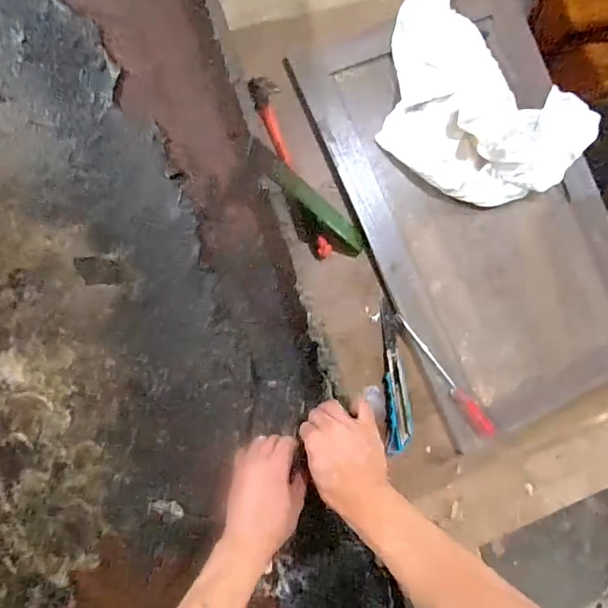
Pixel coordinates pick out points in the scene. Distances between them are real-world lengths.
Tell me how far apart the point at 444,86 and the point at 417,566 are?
62.1 centimetres

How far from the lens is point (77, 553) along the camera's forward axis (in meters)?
0.575

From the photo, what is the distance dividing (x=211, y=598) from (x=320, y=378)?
26.8 cm

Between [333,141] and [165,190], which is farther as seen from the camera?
[333,141]

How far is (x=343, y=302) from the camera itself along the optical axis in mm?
677

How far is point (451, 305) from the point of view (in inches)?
27.24

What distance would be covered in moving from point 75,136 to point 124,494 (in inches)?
18.91

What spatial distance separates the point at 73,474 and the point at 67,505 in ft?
0.134

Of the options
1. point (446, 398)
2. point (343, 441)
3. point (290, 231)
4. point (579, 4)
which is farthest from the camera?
point (579, 4)

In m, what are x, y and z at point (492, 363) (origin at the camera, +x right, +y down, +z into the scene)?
(0.290, 0.093, 0.695)

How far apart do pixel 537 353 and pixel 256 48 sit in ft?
2.062

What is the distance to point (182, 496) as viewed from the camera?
582 millimetres

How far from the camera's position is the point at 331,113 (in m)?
0.676

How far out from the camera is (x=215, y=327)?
610 millimetres

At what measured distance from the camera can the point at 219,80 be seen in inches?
22.69

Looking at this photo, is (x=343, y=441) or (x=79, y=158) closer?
(x=343, y=441)

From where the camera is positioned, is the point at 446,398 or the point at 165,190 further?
the point at 446,398

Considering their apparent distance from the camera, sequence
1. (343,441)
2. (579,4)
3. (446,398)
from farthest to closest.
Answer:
(579,4), (446,398), (343,441)

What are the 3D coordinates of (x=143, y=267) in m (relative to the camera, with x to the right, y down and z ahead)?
(-0.216, -0.049, 0.602)

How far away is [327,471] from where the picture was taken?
1.527 feet

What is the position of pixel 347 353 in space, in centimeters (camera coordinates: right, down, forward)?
(6.6, 7.5, 68.2)

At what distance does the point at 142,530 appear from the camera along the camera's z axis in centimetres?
58.2

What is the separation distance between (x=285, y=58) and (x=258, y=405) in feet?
1.642
